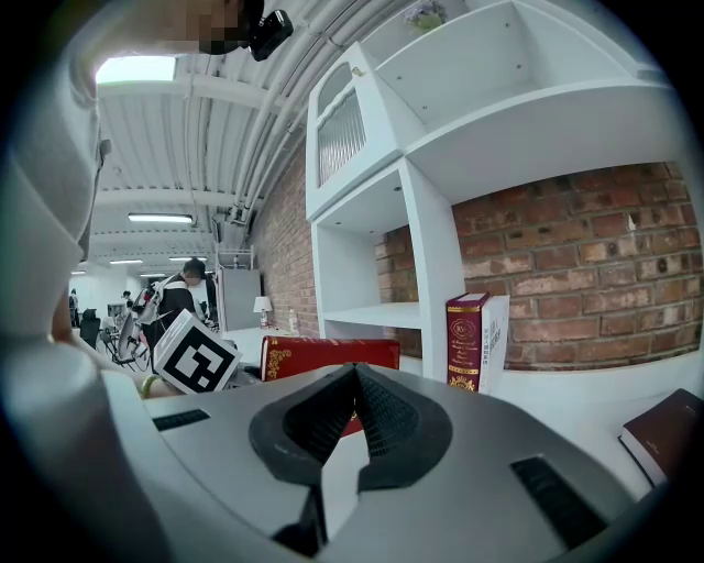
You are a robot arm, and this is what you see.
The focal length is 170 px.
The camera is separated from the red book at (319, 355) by 214 mm.
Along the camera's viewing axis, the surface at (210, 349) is 121 mm out.
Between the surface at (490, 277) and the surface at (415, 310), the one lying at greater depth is the surface at (490, 277).
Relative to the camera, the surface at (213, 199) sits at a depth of 2108 mm.
